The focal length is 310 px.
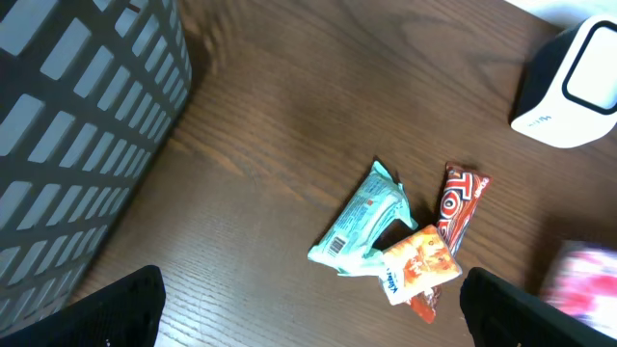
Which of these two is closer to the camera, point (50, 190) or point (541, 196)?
point (50, 190)

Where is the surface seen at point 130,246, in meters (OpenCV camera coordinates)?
(-0.183, 0.073, 0.316)

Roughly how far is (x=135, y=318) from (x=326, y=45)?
13.82 inches

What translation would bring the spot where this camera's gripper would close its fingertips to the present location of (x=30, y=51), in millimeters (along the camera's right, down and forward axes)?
(-98, -77, 15)

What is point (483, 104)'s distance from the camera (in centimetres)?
39.3

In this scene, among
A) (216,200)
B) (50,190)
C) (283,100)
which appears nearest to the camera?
(50,190)

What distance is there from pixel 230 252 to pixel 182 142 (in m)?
0.13

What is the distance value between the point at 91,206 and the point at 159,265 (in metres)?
0.12

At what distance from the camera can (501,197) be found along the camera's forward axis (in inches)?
15.07

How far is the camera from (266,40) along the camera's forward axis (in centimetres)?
36.1

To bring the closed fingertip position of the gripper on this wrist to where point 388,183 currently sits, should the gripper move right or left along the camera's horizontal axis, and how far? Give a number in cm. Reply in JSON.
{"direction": "right", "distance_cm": 8.4}

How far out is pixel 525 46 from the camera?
0.41 metres

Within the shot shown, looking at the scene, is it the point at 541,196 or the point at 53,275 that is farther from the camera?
the point at 541,196

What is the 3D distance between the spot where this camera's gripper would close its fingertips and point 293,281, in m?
0.25

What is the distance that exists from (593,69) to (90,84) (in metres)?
0.44

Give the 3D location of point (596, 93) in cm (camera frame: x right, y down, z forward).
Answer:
(30.5, -8.6, 33.0)

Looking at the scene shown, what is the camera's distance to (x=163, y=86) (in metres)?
0.23

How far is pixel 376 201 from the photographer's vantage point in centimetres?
31.7

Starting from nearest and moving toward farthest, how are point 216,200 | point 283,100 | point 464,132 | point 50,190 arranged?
point 50,190
point 216,200
point 283,100
point 464,132

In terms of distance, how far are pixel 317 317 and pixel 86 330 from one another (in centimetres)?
30.0

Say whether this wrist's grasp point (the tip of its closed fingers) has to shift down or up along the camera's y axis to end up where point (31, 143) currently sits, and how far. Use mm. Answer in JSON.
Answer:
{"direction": "up", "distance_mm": 47}

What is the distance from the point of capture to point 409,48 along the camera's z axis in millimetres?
386

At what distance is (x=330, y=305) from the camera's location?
338 mm

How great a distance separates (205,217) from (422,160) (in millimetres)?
255

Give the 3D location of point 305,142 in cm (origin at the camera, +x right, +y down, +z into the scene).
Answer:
(-0.6, -3.6, 35.4)

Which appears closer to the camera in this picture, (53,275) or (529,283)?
(53,275)

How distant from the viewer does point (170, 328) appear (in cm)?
31.3
